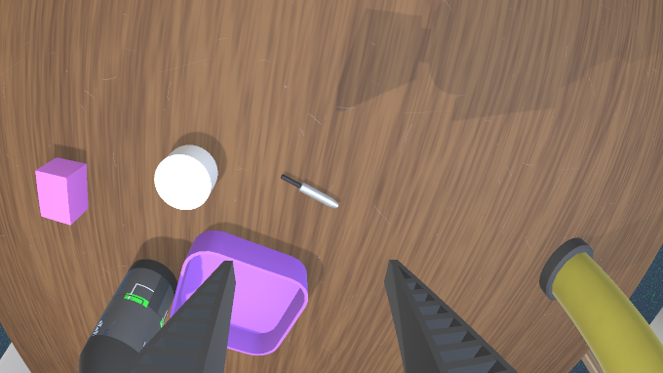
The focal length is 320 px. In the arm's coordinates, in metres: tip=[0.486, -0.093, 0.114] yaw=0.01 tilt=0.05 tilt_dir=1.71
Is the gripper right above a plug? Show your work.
Plug: pixel (312, 192)
Where the gripper would land: (303, 170)
Error right in the picture ≈ 0.008 m
Error up in the picture ≈ -0.016 m
Picture right, in the arm's axes = (cos(yaw), sin(yaw)) = (cos(0.01), sin(0.01)) = (1.000, 0.010)
Picture up, in the arm's axes = (-sin(yaw), cos(yaw)) = (-0.010, 1.000)
Move = error right × picture right + error up × picture up = 0.008 × (1.000, 0.010) + (-0.016) × (-0.010, 1.000) = (0.008, -0.016) m
New position = tip + move = (0.486, -0.093) + (0.008, -0.016) = (0.494, -0.109) m
Distance to move = √(0.008² + (-0.016)²) = 0.018 m
Lined up (within 0.02 m)? 0.018 < 0.02, so yes
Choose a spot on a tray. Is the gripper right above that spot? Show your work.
Tray: pixel (254, 290)
Where the gripper would land: (303, 170)
Error right in the picture ≈ -0.046 m
Error up in the picture ≈ -0.127 m
Picture right, in the arm's axes = (cos(yaw), sin(yaw)) = (cos(0.01), sin(0.01)) = (1.000, 0.010)
Picture up, in the arm's axes = (-sin(yaw), cos(yaw)) = (-0.010, 1.000)
Move = error right × picture right + error up × picture up = -0.046 × (1.000, 0.010) + (-0.127) × (-0.010, 1.000) = (-0.045, -0.127) m
New position = tip + move = (0.486, -0.093) + (-0.045, -0.127) = (0.441, -0.220) m
Distance to move = √((-0.045)² + (-0.127)²) = 0.135 m
Lined up (within 0.02 m)? 0.135 ≥ 0.02, so no
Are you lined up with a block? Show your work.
Block: pixel (62, 189)
Where the gripper would land: (303, 170)
Error right in the picture ≈ -0.208 m
Error up in the picture ≈ 0.003 m
Picture right, in the arm's axes = (cos(yaw), sin(yaw)) = (cos(0.01), sin(0.01)) = (1.000, 0.010)
Picture up, in the arm's axes = (-sin(yaw), cos(yaw)) = (-0.010, 1.000)
Move = error right × picture right + error up × picture up = -0.208 × (1.000, 0.010) + 0.003 × (-0.010, 1.000) = (-0.208, 0.001) m
New position = tip + move = (0.486, -0.093) + (-0.208, 0.001) = (0.278, -0.092) m
Distance to move = √((-0.208)² + 0.001²) = 0.208 m
Lined up (within 0.02 m)? 0.208 ≥ 0.02, so no
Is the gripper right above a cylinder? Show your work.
Cylinder: pixel (186, 177)
Where the gripper would land: (303, 170)
Error right in the picture ≈ -0.089 m
Error up in the picture ≈ 0.006 m (measured in the arm's xy plane; from this camera angle, the point appears below the landing spot)
Picture right, in the arm's axes = (cos(yaw), sin(yaw)) = (cos(0.01), sin(0.01)) = (1.000, 0.010)
Picture up, in the arm's axes = (-sin(yaw), cos(yaw)) = (-0.010, 1.000)
Move = error right × picture right + error up × picture up = -0.089 × (1.000, 0.010) + 0.006 × (-0.010, 1.000) = (-0.089, 0.005) m
New position = tip + move = (0.486, -0.093) + (-0.089, 0.005) = (0.397, -0.088) m
Distance to move = √((-0.089)² + 0.005²) = 0.089 m
Lined up (within 0.02 m)? 0.089 ≥ 0.02, so no
